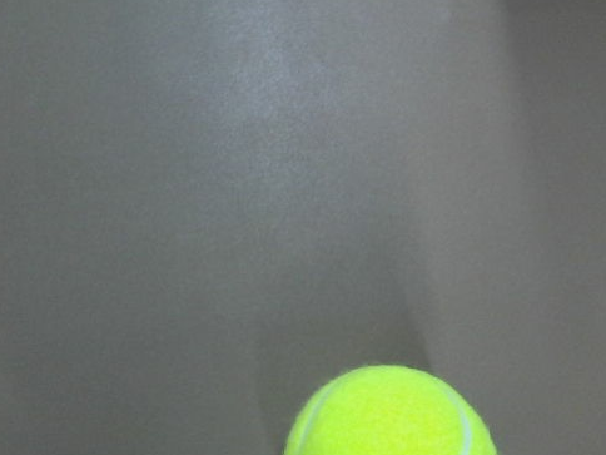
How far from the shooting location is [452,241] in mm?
238

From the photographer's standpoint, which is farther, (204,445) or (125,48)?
(125,48)

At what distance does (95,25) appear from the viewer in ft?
0.81

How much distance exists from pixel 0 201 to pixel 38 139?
1.09 inches

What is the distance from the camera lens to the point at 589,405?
0.23 m

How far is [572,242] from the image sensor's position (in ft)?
0.80

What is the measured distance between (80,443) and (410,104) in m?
0.19

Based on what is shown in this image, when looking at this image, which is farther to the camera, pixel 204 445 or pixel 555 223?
pixel 555 223

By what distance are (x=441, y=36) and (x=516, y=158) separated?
66mm

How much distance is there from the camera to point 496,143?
0.25 m

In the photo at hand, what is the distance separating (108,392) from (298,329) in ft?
0.24

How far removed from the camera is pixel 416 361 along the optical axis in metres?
0.22

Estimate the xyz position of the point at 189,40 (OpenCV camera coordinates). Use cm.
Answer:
(-4.8, -8.0, 25.0)

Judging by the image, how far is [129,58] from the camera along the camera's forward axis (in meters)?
0.24

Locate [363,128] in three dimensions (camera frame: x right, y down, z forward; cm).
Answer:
(2.6, -4.3, 24.8)

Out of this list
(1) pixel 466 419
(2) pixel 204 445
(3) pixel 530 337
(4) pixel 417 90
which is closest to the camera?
(1) pixel 466 419

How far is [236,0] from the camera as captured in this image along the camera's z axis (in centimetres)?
25.8

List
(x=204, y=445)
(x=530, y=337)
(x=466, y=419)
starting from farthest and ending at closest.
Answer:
(x=530, y=337), (x=204, y=445), (x=466, y=419)

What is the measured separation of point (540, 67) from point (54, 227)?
222 mm

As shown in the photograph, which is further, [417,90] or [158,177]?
[417,90]

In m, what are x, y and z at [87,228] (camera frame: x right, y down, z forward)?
(-0.082, 0.000, 0.224)

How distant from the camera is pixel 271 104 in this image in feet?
0.81

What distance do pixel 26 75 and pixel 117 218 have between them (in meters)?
0.07
